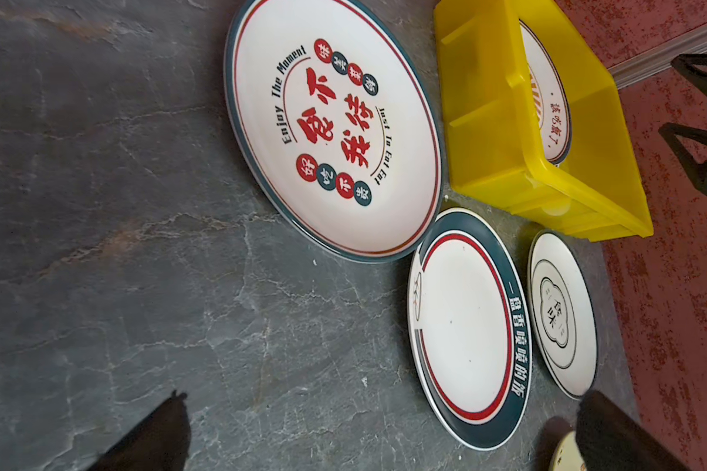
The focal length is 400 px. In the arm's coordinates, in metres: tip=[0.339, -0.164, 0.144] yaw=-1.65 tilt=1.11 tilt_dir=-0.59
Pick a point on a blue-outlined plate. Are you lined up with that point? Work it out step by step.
Blue-outlined plate: pixel (467, 313)
Going straight down, the gripper lands at: (171, 404)
Error right in the image ≈ 0.237 m
Error up in the image ≈ 0.061 m
Image right, in the arm's axes = (cos(yaw), sin(yaw)) = (cos(-1.65), sin(-1.65)) = (-0.079, -0.997)
Image up, in the arm's axes = (-sin(yaw), cos(yaw)) = (0.997, -0.079)
Move = error right · image right + error up · image up = 0.237 · (-0.079, -0.997) + 0.061 · (0.997, -0.079) = (0.042, -0.241) m
Goal = tip + move = (0.339, -0.164) + (0.042, -0.241) = (0.381, -0.405) m
Distance to move = √(0.042² + (-0.241)²) = 0.245 m
Lined up (within 0.02 m)? 0.245 ≥ 0.02, so no
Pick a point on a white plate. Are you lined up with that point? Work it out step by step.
White plate: pixel (327, 100)
Going straight down, the gripper lands at: (171, 404)
Error right in the image ≈ 0.068 m
Error up in the image ≈ 0.188 m
Image right, in the arm's axes = (cos(yaw), sin(yaw)) = (cos(-1.65), sin(-1.65)) = (-0.079, -0.997)
Image up, in the arm's axes = (-sin(yaw), cos(yaw)) = (0.997, -0.079)
Move = error right · image right + error up · image up = 0.068 · (-0.079, -0.997) + 0.188 · (0.997, -0.079) = (0.182, -0.083) m
Goal = tip + move = (0.339, -0.164) + (0.182, -0.083) = (0.521, -0.247) m
Distance to move = √(0.182² + (-0.083)²) = 0.200 m
Lined up (within 0.02 m)? 0.200 ≥ 0.02, so no
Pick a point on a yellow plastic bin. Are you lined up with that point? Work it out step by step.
Yellow plastic bin: pixel (581, 193)
Going straight down, the gripper lands at: (171, 404)
Error right in the image ≈ 0.308 m
Error up in the image ≈ 0.162 m
Image right, in the arm's axes = (cos(yaw), sin(yaw)) = (cos(-1.65), sin(-1.65)) = (-0.079, -0.997)
Image up, in the arm's axes = (-sin(yaw), cos(yaw)) = (0.997, -0.079)
Move = error right · image right + error up · image up = 0.308 · (-0.079, -0.997) + 0.162 · (0.997, -0.079) = (0.137, -0.320) m
Goal = tip + move = (0.339, -0.164) + (0.137, -0.320) = (0.476, -0.484) m
Distance to move = √(0.137² + (-0.320)²) = 0.348 m
Lined up (within 0.02 m)? 0.348 ≥ 0.02, so no
